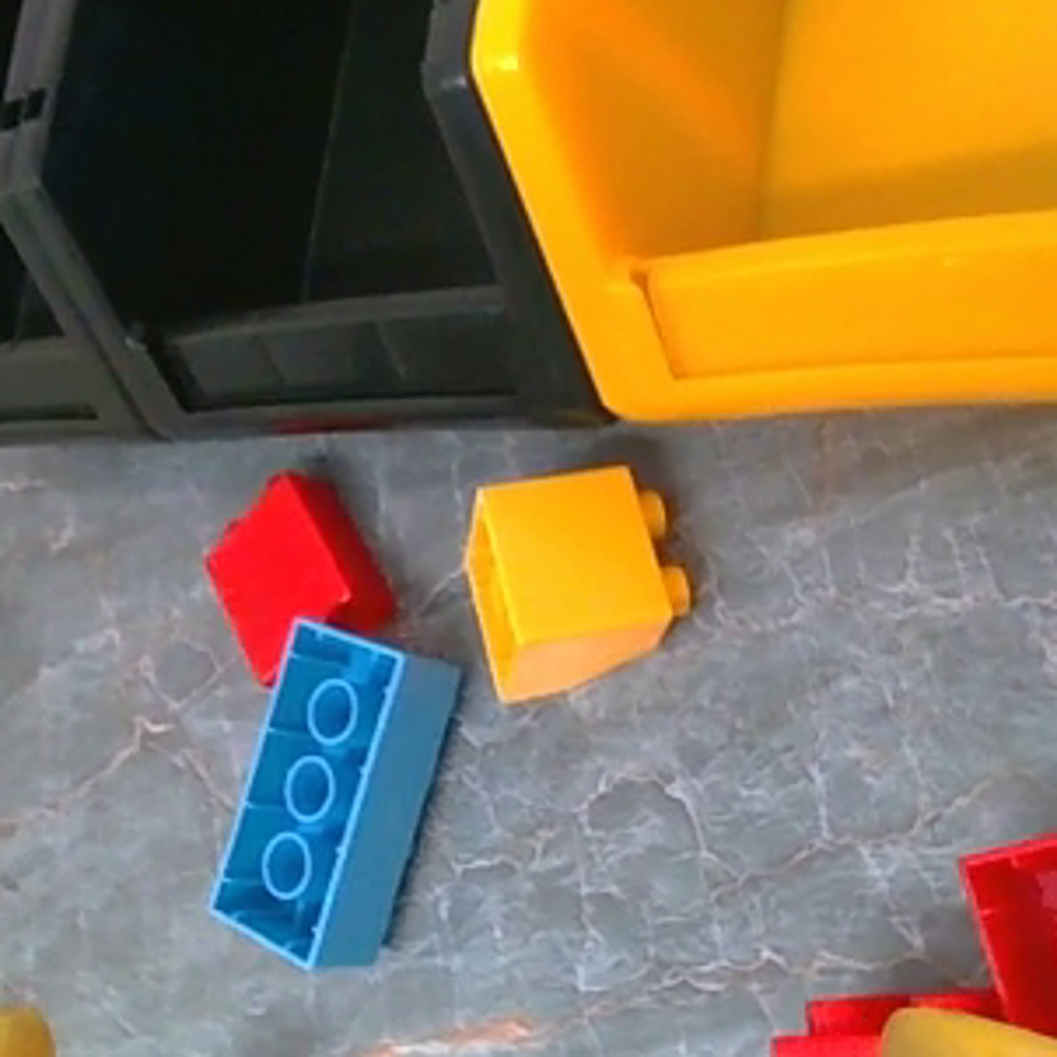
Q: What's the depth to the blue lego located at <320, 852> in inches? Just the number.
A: 10.7
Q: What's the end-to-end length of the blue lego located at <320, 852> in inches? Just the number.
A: 2.5
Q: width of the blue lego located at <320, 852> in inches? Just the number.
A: 1.4
